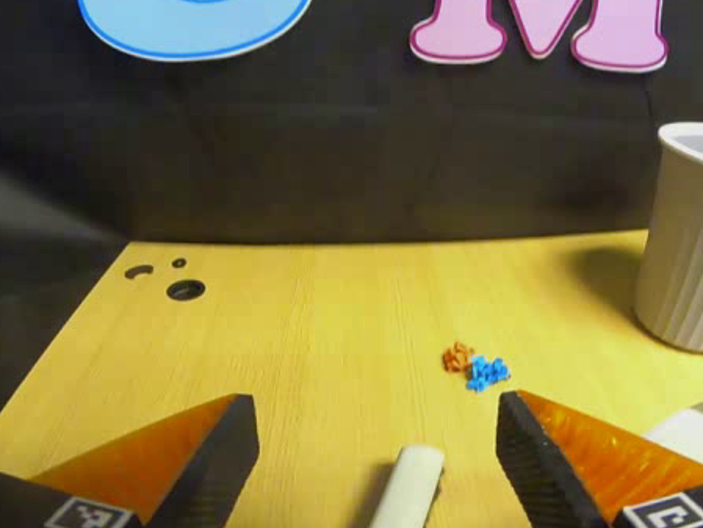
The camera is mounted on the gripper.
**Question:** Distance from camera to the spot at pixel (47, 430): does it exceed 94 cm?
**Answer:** No

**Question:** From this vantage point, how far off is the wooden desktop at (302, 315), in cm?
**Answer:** It's about 59.4 cm away.

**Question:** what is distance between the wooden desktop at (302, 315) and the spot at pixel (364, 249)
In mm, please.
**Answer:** It comes to 178 mm.

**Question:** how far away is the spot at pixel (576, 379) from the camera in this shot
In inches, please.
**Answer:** Roughly 18.8 in.

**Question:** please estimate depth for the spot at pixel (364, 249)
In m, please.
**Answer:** Close to 0.725 m.

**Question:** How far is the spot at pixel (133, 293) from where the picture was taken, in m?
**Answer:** The spot at pixel (133, 293) sits about 0.622 m away.

